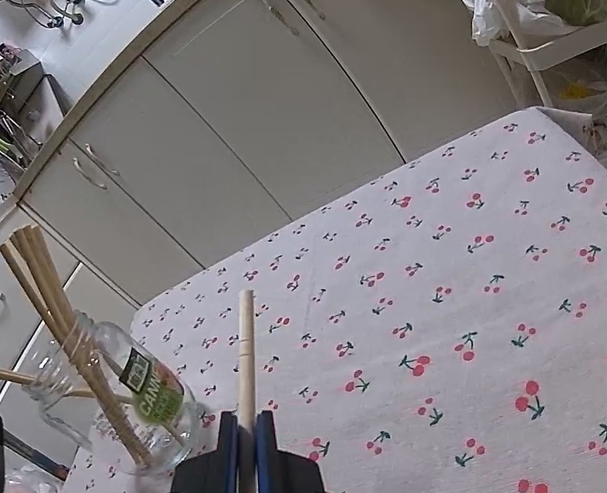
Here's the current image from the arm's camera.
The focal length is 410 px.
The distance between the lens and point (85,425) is 208 mm.
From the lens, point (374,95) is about 952 mm away.
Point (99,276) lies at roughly 1420 mm from the camera.
